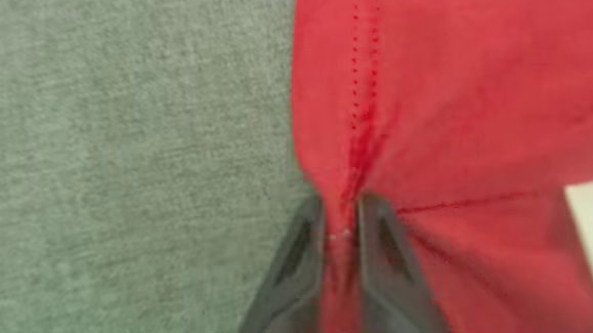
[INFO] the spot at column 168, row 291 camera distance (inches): 4
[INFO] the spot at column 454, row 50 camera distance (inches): 4
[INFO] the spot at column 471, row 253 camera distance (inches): 3
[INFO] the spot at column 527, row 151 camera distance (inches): 4
